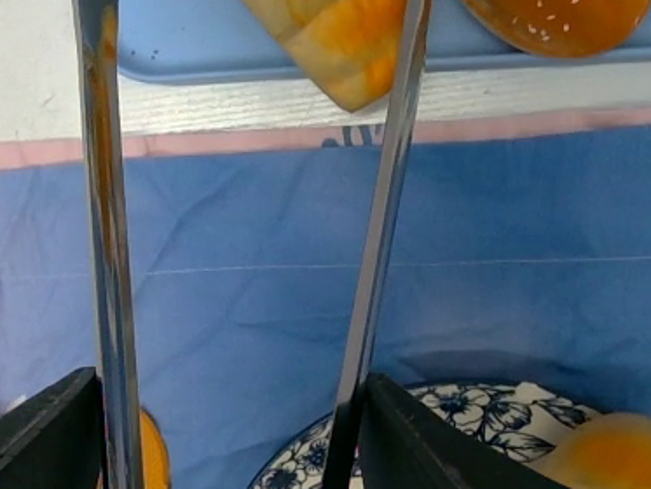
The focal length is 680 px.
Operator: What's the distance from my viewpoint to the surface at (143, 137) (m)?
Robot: 0.287 m.
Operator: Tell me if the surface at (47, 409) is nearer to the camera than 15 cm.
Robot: Yes.
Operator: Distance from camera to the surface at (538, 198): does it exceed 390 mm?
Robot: No.
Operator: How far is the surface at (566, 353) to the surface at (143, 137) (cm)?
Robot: 19.3 cm.
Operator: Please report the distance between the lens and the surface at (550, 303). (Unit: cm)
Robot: 27.5 cm.
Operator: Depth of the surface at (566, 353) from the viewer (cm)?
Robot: 27.6 cm.
